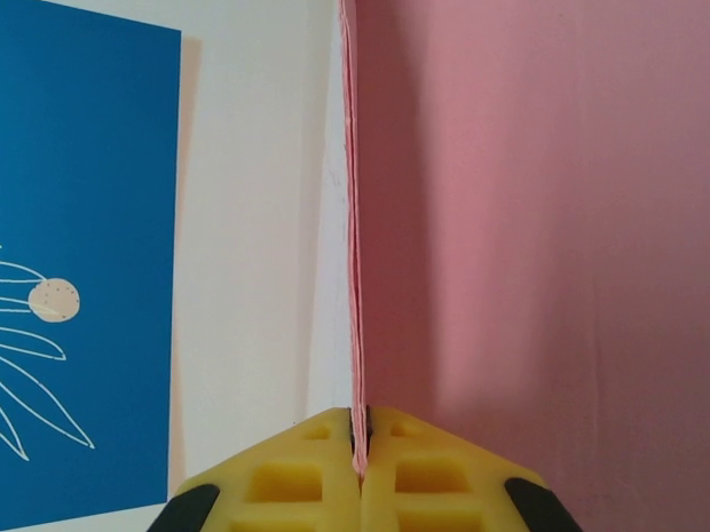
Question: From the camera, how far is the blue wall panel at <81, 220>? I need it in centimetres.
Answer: About 36.1 centimetres.

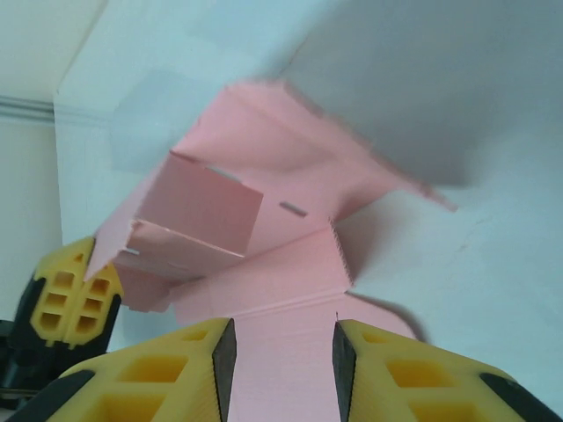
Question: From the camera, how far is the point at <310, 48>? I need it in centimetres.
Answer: About 21.3 centimetres.

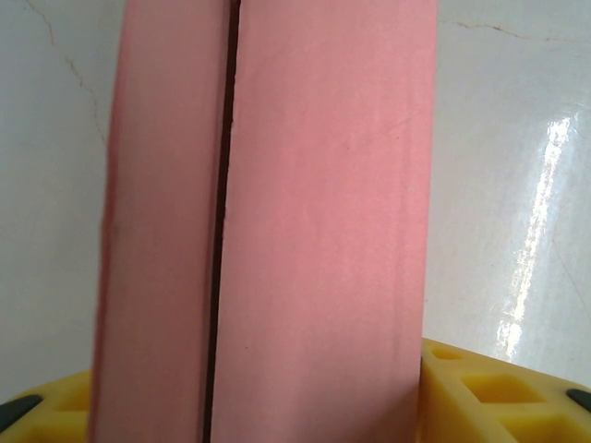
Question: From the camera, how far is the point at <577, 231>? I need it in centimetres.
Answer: About 16.3 centimetres.

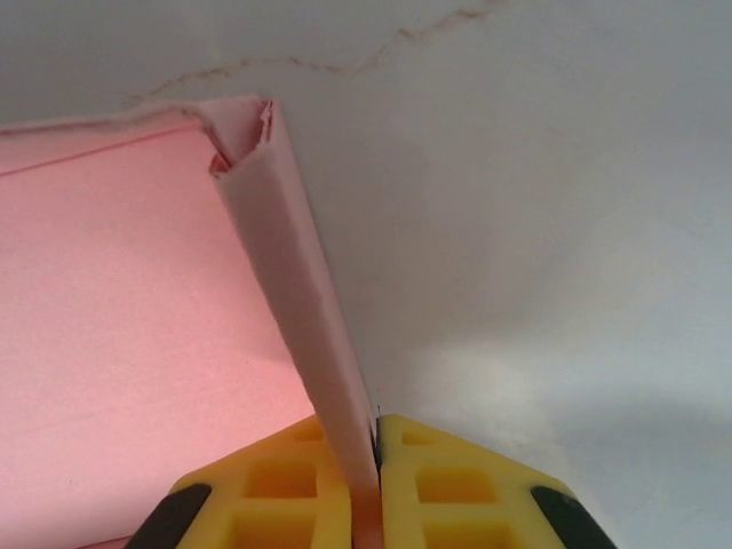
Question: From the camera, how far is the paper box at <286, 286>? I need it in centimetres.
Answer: About 5.5 centimetres.

